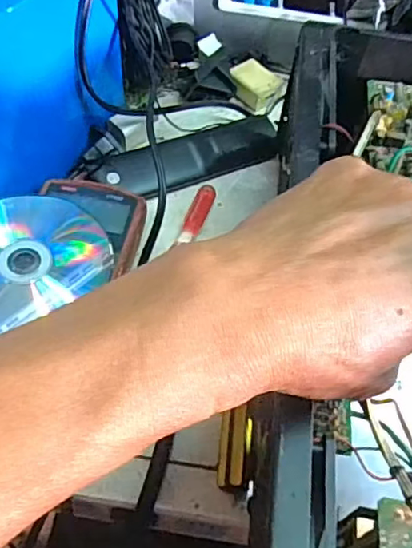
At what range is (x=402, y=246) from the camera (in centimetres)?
21.8

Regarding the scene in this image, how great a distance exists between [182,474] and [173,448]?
16mm

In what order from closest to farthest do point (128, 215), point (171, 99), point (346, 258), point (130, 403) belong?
1. point (130, 403)
2. point (346, 258)
3. point (128, 215)
4. point (171, 99)

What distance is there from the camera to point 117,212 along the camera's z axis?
0.41m

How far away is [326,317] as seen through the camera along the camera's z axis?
20.1cm

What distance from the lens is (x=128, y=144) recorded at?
19.31 inches

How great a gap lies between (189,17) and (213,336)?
1.518 ft

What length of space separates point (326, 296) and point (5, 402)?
11.1 cm

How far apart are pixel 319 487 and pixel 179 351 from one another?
0.09m

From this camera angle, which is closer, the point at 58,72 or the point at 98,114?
the point at 58,72

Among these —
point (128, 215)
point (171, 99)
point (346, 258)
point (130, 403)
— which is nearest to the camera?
point (130, 403)

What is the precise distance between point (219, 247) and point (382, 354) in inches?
2.83

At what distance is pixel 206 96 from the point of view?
54.9cm

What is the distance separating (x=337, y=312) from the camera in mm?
203

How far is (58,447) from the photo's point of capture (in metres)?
0.16

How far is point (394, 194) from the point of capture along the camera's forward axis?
0.23m

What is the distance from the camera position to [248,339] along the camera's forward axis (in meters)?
0.19

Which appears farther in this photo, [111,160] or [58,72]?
[111,160]

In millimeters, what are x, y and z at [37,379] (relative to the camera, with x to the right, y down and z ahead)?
(-51, 31, 171)

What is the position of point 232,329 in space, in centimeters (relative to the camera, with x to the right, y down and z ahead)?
(0.9, 1.8, 18.8)

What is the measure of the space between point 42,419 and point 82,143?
1.167ft

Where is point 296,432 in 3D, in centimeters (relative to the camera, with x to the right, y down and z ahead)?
(3.7, 6.6, 24.0)
